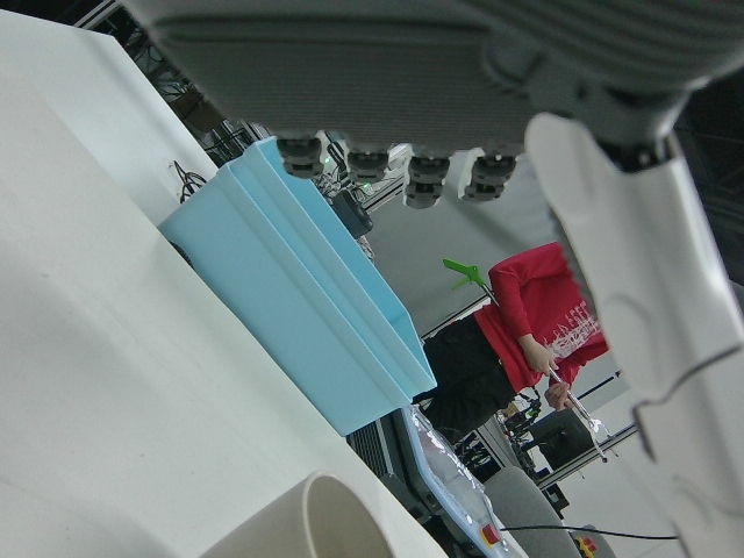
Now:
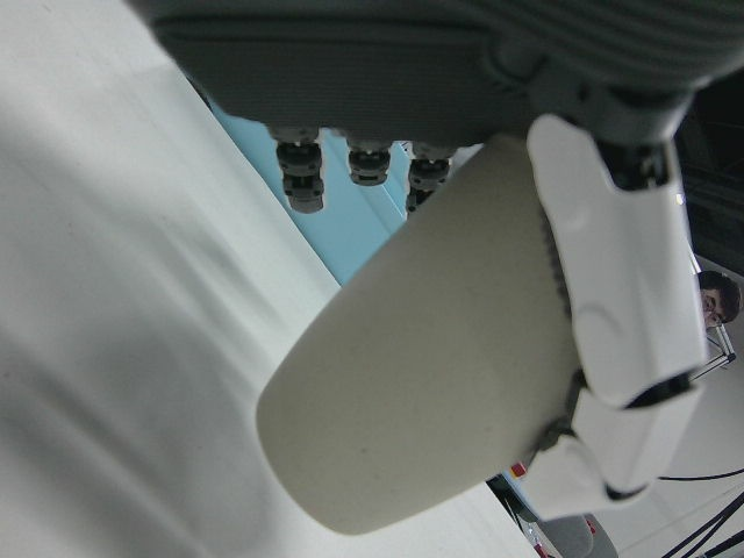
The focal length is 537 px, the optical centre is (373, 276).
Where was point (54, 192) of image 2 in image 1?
[53, 499]
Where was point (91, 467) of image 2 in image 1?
out of view
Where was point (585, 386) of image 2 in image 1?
on the gripper
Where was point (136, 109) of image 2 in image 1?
[121, 333]
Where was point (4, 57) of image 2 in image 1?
[13, 372]
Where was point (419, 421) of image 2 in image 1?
out of view
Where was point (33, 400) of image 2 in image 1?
out of view
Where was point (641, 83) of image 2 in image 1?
on the gripper
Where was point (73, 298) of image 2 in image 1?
out of view
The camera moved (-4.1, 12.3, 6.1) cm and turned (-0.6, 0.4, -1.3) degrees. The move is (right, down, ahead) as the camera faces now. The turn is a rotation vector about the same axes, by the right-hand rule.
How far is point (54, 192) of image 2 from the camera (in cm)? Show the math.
Same point in image 1: (53, 499)
Lens distortion: small
With the camera's turn undone = (53, 499) rotated by (0.6, -0.4, 1.3) degrees = (44, 486)
Disparity in y = 486 - 192 = 294 px
Pixels from centre = 486 - 276 = 210 px
Depth = (focal length * move down - pixels from centre * move ahead) / disparity = (537 * 12.3 - 210 * 6.1) / 294 = (6605.1 - 1281) / 294 = 5324.1 / 294 = 18.1 cm
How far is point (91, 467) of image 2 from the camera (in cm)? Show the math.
Same point in image 1: out of view, so can't triangulate
Depth ≈ 12.7 cm
